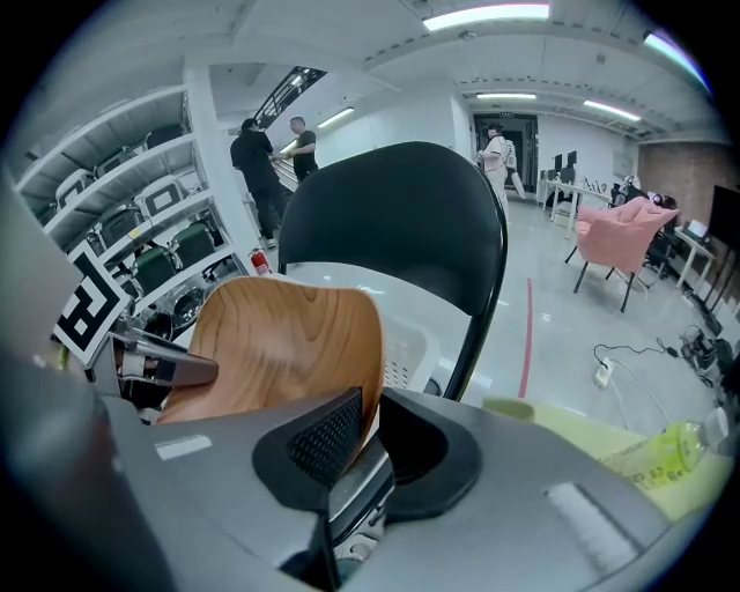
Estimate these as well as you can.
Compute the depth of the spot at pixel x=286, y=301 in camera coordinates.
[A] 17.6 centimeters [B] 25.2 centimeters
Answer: [A] 17.6 centimeters
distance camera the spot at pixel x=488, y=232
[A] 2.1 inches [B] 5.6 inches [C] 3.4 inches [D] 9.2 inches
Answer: [B] 5.6 inches
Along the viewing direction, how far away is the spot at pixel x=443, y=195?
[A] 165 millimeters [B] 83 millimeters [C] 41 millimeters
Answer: [A] 165 millimeters
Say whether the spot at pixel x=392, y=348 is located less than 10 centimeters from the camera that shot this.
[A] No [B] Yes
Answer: [A] No
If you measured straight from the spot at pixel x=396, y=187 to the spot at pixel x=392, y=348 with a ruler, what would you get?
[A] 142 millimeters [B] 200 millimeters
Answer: [B] 200 millimeters
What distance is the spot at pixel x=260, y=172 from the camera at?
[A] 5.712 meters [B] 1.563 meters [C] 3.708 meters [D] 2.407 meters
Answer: [B] 1.563 meters
